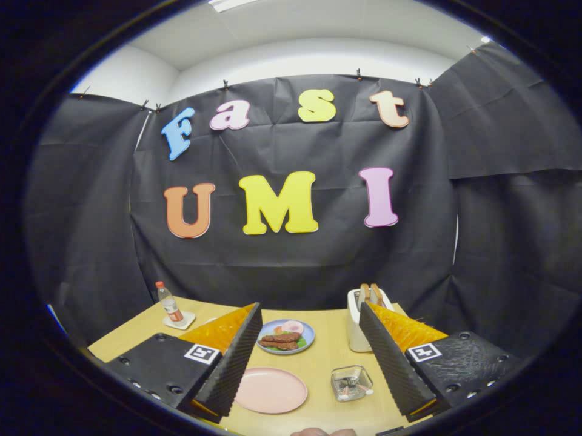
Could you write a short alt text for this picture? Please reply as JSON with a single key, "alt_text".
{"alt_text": "Fisheye view between two gripper fingers of a table with food and dishes, in front of a black curtain decorated with colourful letters"}
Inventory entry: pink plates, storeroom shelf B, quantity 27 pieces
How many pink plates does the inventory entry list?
27 pieces
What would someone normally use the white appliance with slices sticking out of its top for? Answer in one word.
Toasting
The spot at pixel column 399, row 290 is further than the white toaster at column 354, row 330 by how much (cm)? Round it. Just the number.
36
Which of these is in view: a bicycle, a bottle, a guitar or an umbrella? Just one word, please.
Bottle
